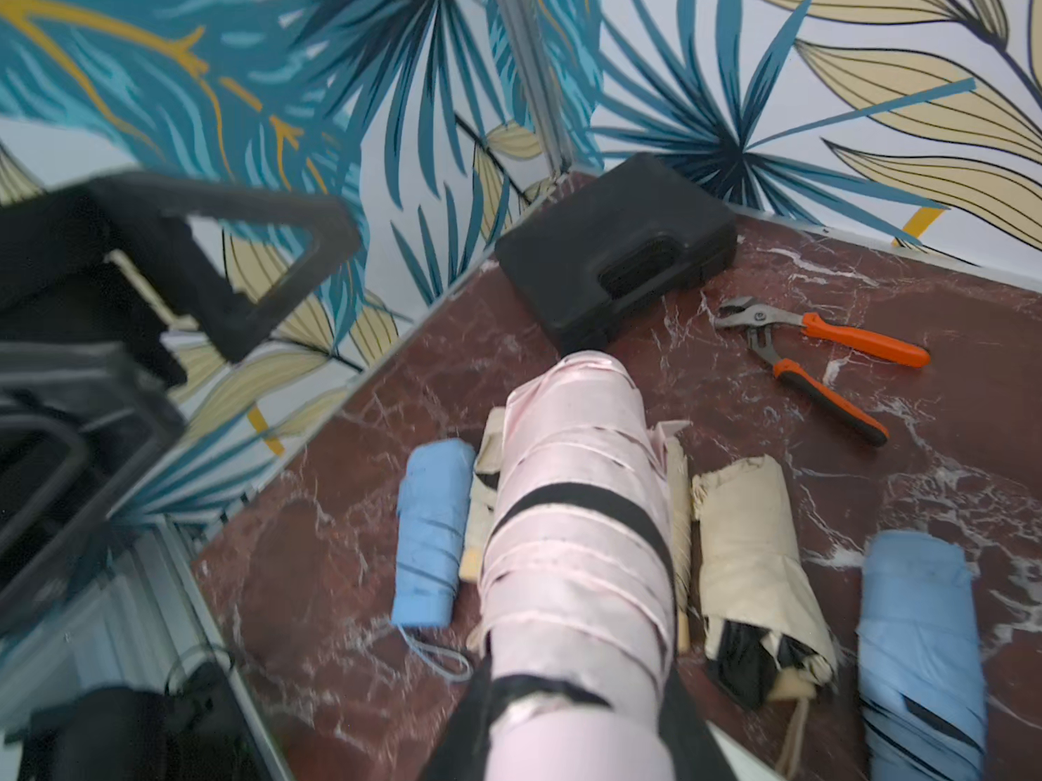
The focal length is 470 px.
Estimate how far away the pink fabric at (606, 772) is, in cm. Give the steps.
True span ≈ 2.4 cm
Edges: (486, 772), (673, 772)
Span in pixels = 673 − 486 = 187 px
Distance = focal length × true span ÷ span in pixels = 470 × 2.4 ÷ 187 = 6.0 cm
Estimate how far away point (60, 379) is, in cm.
7.1
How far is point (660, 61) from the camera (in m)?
0.56
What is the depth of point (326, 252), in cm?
16.1
